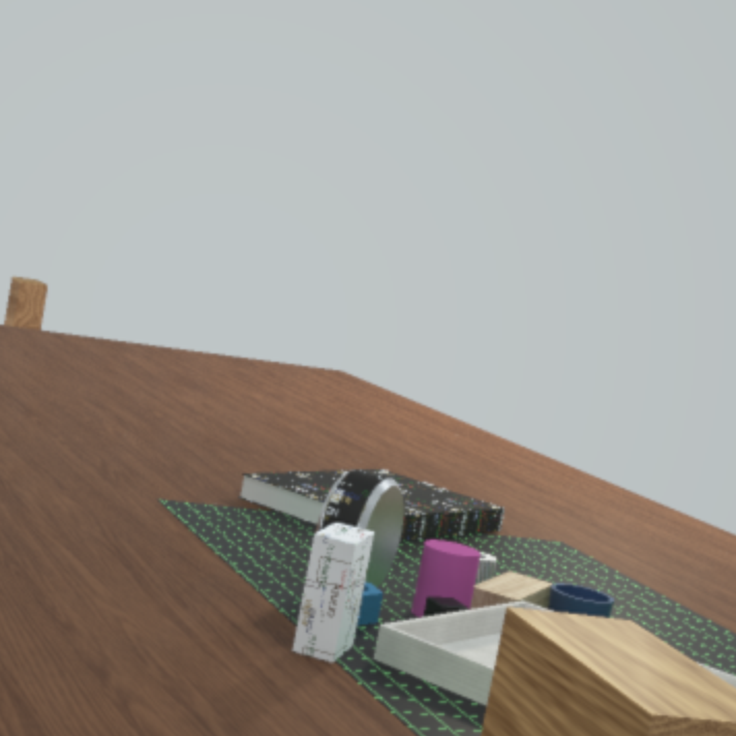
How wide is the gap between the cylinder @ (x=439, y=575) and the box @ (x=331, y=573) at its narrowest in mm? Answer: about 113 mm
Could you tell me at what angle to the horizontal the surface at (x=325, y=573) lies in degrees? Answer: about 90°
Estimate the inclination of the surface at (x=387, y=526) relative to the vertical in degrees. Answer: about 0°
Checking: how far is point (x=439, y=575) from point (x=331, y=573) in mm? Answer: about 160 mm
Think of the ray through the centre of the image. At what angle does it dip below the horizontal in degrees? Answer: about 6°
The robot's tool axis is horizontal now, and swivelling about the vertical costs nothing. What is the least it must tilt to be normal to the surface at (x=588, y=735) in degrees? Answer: about 0°
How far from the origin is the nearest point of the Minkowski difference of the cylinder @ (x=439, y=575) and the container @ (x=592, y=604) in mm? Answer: about 87 mm
